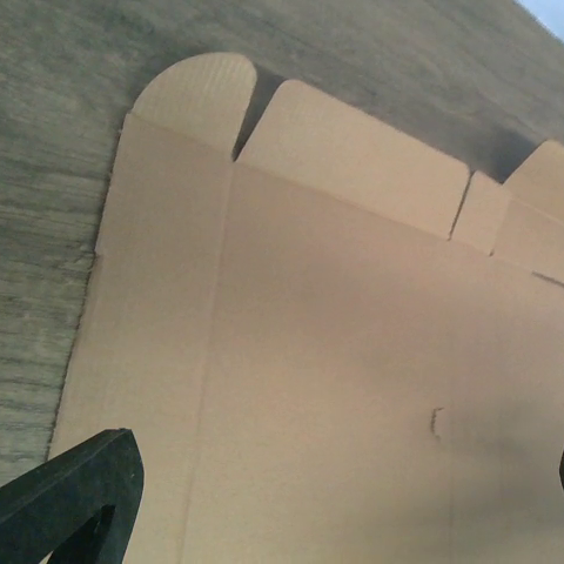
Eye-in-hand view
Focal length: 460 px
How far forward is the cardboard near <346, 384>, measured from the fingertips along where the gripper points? 16.2 centimeters
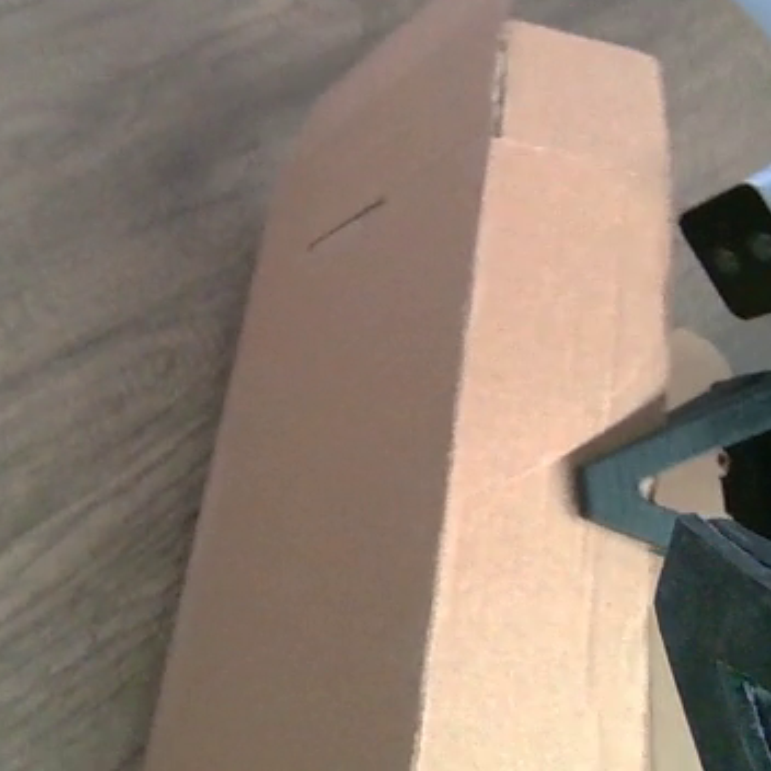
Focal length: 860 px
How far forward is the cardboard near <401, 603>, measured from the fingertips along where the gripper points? 9.4 centimeters
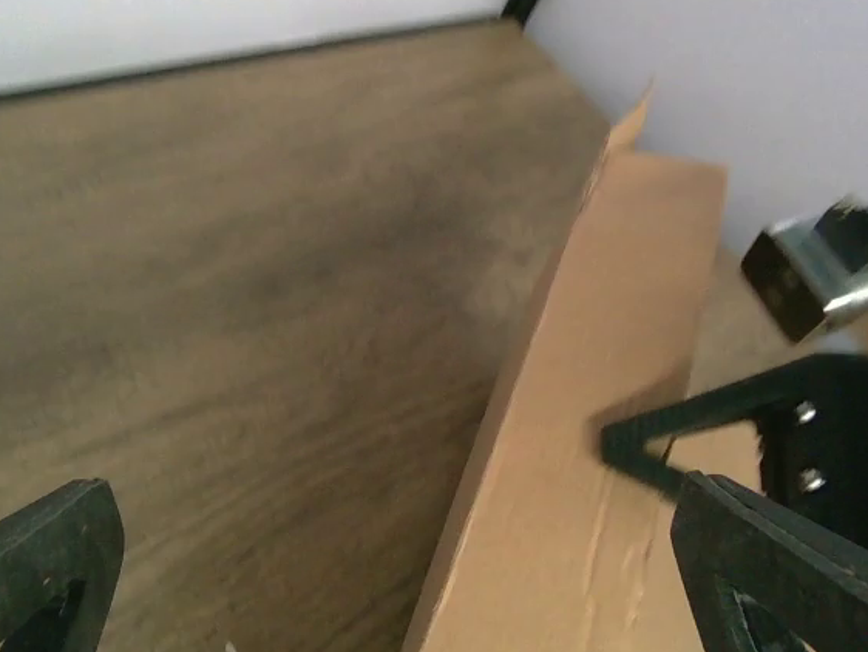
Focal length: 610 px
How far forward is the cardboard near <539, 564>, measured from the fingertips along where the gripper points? 7.1 centimeters
